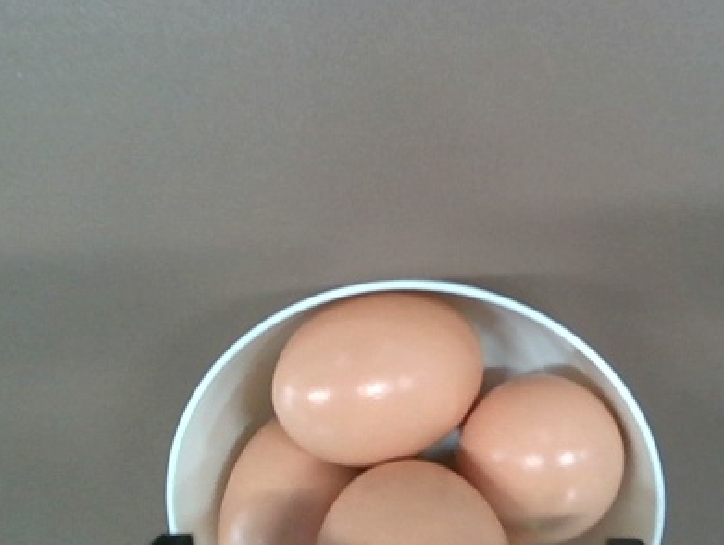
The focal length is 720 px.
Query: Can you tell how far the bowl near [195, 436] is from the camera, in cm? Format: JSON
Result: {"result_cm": 18.1}
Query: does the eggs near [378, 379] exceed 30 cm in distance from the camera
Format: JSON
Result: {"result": false}
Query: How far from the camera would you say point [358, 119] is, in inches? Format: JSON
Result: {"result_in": 7.6}
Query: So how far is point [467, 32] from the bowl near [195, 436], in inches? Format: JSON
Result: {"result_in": 4.8}
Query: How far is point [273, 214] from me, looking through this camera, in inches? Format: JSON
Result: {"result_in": 8.0}
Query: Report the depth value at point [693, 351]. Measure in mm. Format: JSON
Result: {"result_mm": 195}
